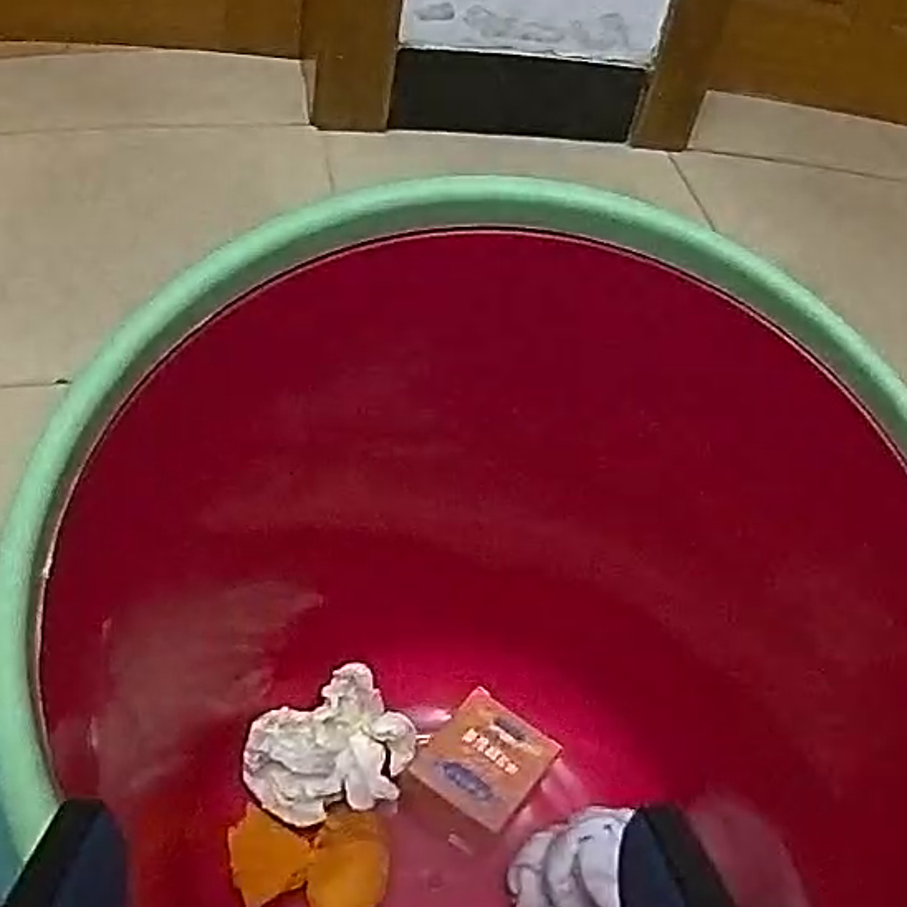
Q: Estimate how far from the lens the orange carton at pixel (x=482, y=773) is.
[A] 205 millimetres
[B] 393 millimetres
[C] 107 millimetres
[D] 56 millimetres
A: B
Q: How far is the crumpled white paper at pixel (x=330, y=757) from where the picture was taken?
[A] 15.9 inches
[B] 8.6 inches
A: A
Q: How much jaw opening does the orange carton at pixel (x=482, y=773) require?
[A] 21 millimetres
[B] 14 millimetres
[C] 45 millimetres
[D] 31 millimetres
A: C
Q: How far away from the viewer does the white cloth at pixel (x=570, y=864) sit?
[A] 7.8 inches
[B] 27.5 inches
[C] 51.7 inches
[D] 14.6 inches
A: D
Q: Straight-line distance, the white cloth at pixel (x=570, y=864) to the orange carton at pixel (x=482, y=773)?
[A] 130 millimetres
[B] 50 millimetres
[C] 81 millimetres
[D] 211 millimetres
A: B
